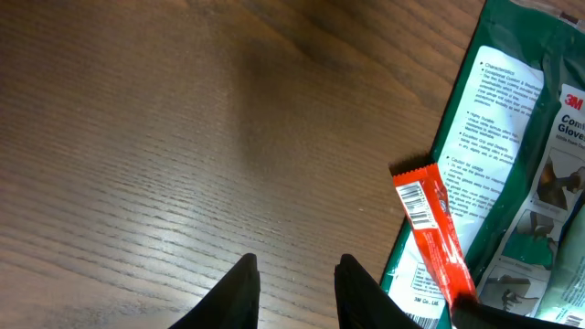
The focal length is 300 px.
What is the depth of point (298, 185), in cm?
19.7
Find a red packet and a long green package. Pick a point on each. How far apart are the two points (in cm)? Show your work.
Red packet: at (421, 188), depth: about 19.5 cm
Long green package: at (476, 151), depth: about 20.3 cm
Offset in the image plane: about 4.9 cm
Depth offset = 20.3 - 19.5 = 0.8 cm
Straight-line distance = sqrt(offset in the image plane^2 + depth offset^2) = sqrt(4.9^2 + 0.8^2) = 5.0 cm
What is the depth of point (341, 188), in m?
0.202
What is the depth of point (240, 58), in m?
0.179
